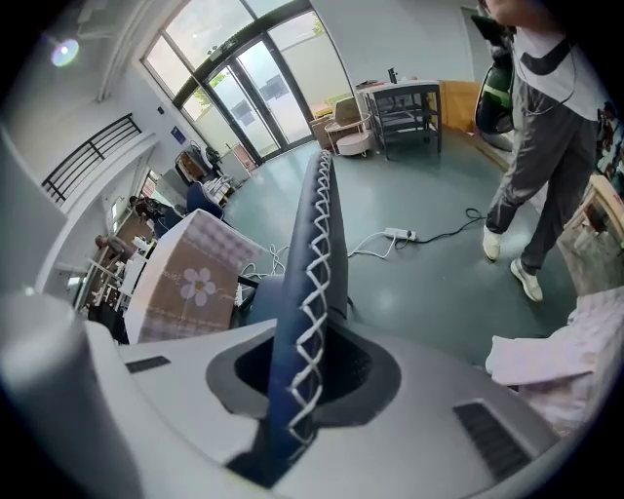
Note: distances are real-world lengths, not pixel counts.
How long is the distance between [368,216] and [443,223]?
567 mm

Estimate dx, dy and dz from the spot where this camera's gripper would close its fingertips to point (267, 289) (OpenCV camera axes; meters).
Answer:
(-0.168, 0.120, 0.476)

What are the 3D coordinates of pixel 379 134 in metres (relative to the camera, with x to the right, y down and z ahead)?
(0.896, -1.459, 1.520)

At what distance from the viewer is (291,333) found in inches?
2.53

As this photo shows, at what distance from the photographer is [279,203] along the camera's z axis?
1847 mm

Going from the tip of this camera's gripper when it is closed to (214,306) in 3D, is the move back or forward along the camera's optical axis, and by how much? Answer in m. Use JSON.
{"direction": "forward", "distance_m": 0.522}

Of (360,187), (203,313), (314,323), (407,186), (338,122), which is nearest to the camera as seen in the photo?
(314,323)

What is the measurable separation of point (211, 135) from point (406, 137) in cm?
418.9

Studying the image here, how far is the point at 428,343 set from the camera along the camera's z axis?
537 mm

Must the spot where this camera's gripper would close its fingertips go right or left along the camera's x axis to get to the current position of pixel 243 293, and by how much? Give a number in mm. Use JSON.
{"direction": "left", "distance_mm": 595}

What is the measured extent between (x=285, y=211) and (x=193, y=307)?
1.364 m

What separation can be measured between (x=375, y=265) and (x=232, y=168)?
3.700 meters

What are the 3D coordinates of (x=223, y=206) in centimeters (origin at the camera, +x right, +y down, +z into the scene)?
(-186.0, -90.4, 284.9)

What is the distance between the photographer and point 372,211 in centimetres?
114.5

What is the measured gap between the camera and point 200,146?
255.3cm

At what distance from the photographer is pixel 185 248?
547 millimetres

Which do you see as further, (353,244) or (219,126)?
(219,126)

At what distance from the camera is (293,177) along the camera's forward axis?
2124 mm

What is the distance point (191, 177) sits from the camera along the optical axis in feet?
9.595

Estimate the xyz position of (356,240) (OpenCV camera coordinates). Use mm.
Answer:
(340, -58, 1056)

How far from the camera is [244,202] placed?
2.415 m

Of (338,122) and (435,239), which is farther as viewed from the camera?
(338,122)

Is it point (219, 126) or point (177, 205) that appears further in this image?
point (177, 205)

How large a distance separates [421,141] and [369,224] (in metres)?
1.668

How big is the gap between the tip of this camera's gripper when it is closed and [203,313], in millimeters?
720

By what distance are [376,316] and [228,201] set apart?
3.331 meters

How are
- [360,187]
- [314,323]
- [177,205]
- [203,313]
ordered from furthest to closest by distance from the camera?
1. [177,205]
2. [360,187]
3. [203,313]
4. [314,323]
